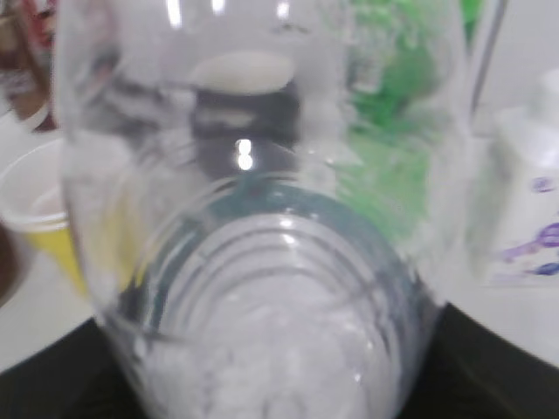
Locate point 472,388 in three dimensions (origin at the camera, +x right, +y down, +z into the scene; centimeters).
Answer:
(2.7, 2.7, 6.1)

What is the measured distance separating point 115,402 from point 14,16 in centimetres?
39.8

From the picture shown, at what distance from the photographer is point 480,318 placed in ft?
0.816

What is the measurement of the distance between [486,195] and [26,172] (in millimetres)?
268

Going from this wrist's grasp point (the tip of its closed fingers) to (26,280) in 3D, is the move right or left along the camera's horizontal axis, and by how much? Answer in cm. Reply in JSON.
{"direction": "left", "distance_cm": 17.0}

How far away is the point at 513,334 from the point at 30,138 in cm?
43.6

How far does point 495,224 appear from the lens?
0.241 m

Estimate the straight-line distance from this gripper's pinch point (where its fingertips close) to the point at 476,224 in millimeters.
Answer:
193

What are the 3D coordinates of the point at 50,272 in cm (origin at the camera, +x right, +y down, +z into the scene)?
(-15.7, 5.4, 29.3)

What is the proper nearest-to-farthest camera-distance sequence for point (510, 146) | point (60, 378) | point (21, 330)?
point (60, 378)
point (510, 146)
point (21, 330)

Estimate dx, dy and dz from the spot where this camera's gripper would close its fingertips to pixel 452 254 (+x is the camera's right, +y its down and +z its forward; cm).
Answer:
(11.3, 1.4, 16.1)

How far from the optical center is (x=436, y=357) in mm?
70

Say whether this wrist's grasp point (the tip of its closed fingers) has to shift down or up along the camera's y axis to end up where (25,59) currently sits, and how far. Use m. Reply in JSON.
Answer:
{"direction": "up", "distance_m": 0.144}

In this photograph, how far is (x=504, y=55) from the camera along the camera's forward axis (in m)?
0.339

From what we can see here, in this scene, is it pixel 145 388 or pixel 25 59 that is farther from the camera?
pixel 25 59

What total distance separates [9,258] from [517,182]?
0.305 m

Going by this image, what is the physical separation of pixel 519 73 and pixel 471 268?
6.79 inches

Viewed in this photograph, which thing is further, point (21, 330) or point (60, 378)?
point (21, 330)

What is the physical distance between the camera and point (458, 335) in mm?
77

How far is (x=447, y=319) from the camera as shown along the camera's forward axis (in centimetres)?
8.3

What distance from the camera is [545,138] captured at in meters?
0.207

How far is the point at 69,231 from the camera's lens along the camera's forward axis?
0.728 ft

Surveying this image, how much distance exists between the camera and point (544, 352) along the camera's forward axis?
23.1 centimetres

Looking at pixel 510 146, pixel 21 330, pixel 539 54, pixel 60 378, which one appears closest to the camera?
pixel 60 378

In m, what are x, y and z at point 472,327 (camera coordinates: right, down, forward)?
(0.036, 0.025, 0.081)

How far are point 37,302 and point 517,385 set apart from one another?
29.0 centimetres

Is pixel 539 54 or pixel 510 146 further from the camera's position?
pixel 539 54
